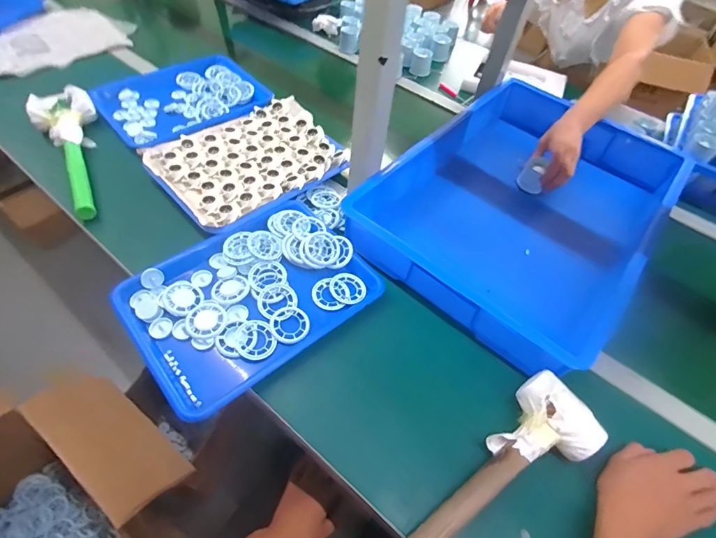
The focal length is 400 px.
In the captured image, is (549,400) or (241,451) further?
(241,451)

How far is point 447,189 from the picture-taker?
0.780 metres

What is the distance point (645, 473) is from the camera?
18.14 inches

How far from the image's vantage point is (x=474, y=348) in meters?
0.586

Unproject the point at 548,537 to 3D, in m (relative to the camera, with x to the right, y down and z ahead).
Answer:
(0.215, 0.303, 0.446)

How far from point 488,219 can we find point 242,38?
1.240m

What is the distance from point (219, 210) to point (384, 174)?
288 mm

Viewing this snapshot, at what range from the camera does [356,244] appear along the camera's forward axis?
2.216 feet

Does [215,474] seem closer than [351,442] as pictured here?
No

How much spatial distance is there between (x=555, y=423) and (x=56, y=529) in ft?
3.659

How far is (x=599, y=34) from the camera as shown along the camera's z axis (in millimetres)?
1008

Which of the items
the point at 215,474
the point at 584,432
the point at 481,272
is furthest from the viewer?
the point at 215,474

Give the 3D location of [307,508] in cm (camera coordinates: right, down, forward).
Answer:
(-7.5, 35.3, 58.5)

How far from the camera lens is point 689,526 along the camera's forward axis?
1.452 ft

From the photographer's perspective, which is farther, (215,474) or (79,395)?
(215,474)

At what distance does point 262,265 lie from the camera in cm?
63.2

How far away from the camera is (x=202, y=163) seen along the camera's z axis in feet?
2.445

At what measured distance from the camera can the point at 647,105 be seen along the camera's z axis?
2.106 metres

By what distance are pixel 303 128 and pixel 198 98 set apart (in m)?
0.289

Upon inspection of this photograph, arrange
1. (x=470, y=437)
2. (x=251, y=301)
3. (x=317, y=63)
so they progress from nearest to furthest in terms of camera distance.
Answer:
(x=470, y=437) → (x=251, y=301) → (x=317, y=63)

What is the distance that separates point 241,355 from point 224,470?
2.158 ft

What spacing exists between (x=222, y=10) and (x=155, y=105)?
662 millimetres

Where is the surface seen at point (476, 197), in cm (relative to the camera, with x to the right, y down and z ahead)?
(23.3, -14.1, 78.0)
